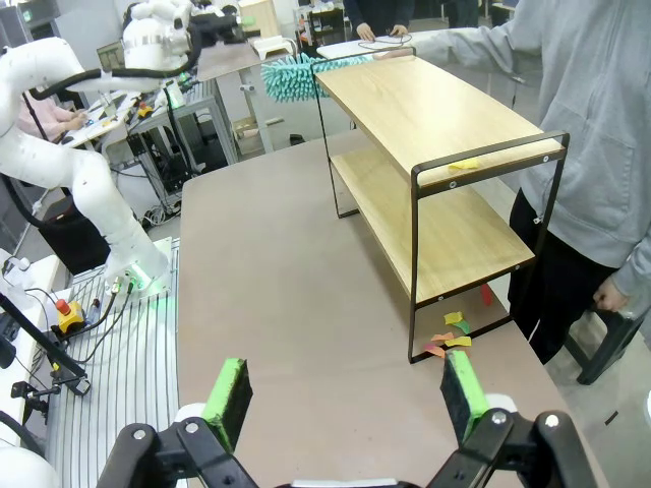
The z-distance from the camera to the surface at (297, 353) is 0.619 m.
For the shelf at (437, 173) versus the tabletop at (296, 306), the deeper object is the tabletop.
The z-distance from the camera to the surface at (50, 442) is 0.655 m.
The shelf at (437, 173) and the tabletop at (296, 306) sit about 0.430 m from each other.
In this photo, of the surface at (216, 151) and the surface at (381, 200), the more distant one is the surface at (216, 151).
In this image, the depth of the surface at (618, 131) is roughly 0.429 m.
In this image, the depth of the surface at (401, 330) is roughly 0.616 m.
